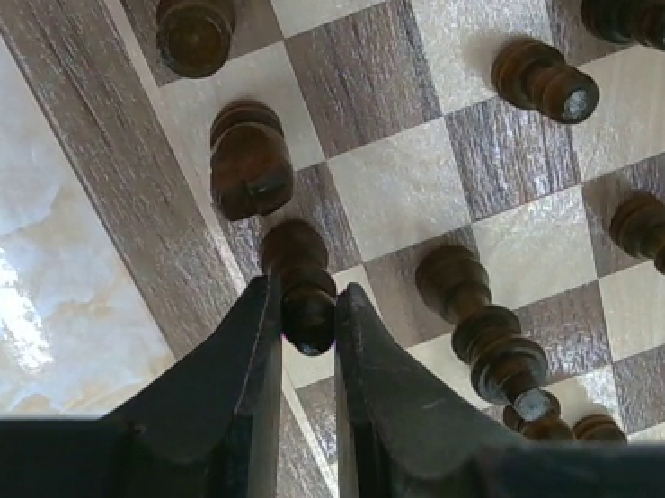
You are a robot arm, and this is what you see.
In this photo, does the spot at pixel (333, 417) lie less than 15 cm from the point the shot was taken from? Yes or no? no
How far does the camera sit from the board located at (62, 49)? The camera is 14.7 cm from the board located at (62, 49).
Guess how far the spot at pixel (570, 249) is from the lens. It's about 19.2 cm away.
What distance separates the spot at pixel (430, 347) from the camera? It's 20.0 cm away.
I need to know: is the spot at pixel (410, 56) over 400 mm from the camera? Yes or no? no
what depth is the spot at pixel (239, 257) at Close to 17.7 cm.
